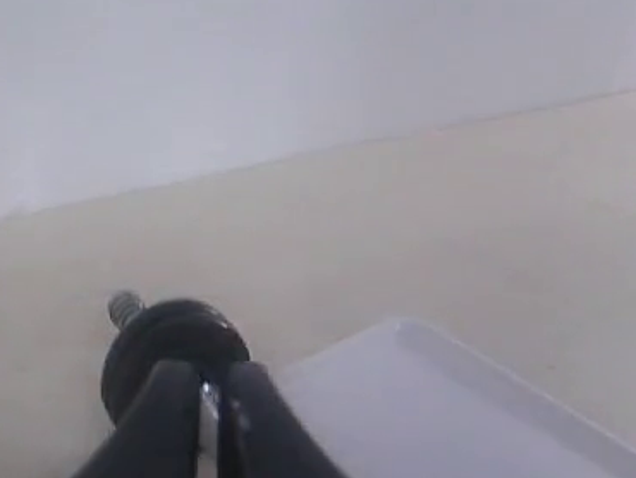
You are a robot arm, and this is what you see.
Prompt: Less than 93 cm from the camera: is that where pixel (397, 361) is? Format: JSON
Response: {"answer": true}

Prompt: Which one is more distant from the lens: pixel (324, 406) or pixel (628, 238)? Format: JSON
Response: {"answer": "pixel (628, 238)"}

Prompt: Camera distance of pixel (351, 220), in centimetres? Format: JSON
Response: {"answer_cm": 76.0}

